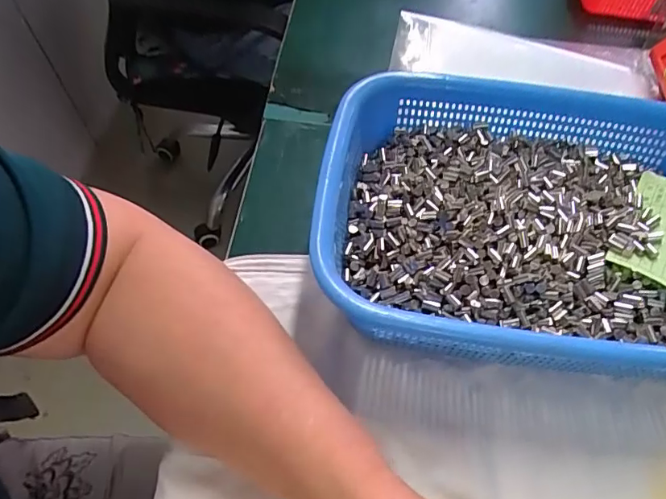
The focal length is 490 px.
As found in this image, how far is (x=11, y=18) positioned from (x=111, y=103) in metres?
0.29

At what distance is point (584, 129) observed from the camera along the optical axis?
1.188 feet

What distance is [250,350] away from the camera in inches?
9.69

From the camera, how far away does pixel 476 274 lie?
0.970ft

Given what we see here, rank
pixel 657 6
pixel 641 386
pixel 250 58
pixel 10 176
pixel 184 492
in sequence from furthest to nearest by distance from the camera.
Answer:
pixel 250 58 > pixel 657 6 > pixel 641 386 > pixel 184 492 > pixel 10 176

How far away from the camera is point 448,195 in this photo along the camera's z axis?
0.33 meters

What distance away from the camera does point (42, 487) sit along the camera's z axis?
0.40 m

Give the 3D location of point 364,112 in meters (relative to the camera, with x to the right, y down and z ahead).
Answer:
(0.023, -0.095, 0.354)

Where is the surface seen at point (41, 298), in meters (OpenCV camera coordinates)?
(-0.132, 0.024, 0.236)

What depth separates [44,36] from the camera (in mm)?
1187

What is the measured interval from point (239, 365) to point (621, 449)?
0.751 ft

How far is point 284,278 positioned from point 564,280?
0.18m

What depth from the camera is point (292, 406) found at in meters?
0.23

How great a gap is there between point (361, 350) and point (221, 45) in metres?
0.74

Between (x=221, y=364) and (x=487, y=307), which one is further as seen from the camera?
(x=487, y=307)

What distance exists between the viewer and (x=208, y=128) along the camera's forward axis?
4.599 ft

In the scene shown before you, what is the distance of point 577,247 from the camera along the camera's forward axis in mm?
308

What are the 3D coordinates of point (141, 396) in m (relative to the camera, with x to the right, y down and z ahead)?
(-0.099, 0.077, 0.259)

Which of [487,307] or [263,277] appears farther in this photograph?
[263,277]

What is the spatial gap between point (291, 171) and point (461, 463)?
248 millimetres

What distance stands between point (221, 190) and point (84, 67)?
1.244ft

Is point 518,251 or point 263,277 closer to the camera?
point 518,251

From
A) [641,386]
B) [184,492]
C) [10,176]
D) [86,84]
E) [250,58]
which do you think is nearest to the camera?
[10,176]
